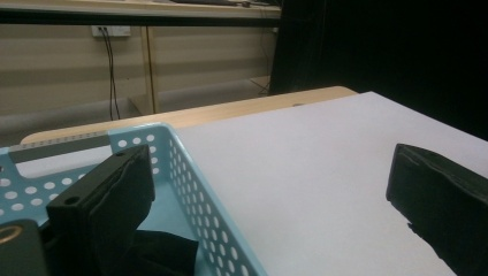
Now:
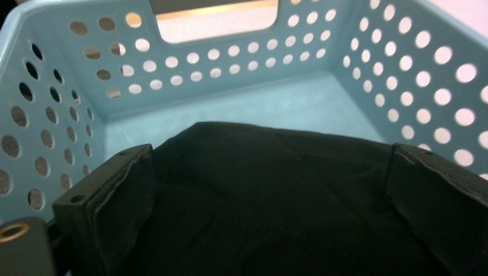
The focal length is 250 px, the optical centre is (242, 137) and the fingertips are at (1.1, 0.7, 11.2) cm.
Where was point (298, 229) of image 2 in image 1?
out of view
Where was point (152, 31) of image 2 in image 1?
[12, 173]
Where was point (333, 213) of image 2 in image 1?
out of view
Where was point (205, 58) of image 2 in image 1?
[60, 184]
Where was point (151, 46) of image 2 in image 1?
[12, 182]
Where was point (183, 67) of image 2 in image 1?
[41, 192]
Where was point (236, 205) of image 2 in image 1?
out of view
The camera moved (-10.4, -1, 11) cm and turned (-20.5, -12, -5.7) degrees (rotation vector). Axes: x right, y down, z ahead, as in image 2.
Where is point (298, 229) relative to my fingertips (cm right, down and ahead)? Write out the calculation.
In image 1: out of view, so can't triangulate
Depth by eye ≈ 11.7 cm
Right of the camera = (x - centre x) * depth / focal length = (298 - 242) * 11.7 / 250 = 2.6 cm
Down from the camera = (y - centre y) * depth / focal length = (229 - 137) * 11.7 / 250 = 4.3 cm
From the fingertips = (right, down, depth) - fingertips = (2.6, 4.3, 11.7) - (1.1, 0.7, 11.2) = (1.5, 3.6, 0.5) cm
Between the fingers? no
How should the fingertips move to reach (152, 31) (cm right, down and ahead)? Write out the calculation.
In image 1: (12, 173)
Lens distortion: small
Corrected for the turn = (12, 173) rotated by (20.5, 12, 5.7) degrees = (92, 66)
Disparity in x = 92 - 152 = -60 px
Pixels from centre = 92 - 242 = -150 px
Depth = (focal length * move right - pixels from centre * move ahead) / disparity = (250 * (-10.4) - (-150) * 11) / (-60) = (-2600 - (-1650)) / (-60) = -950 / (-60) = 15.8 cm
Right of the camera ≈ -5.8 cm
Down from the camera ≈ -6.8 cm
From the fingertips = (right, down, depth) - fingertips = (-5.8, -6.8, 15.8) - (1.1, 0.7, 11.2) = (-6.9, -7.5, 4.6) cm
Between the fingers? no
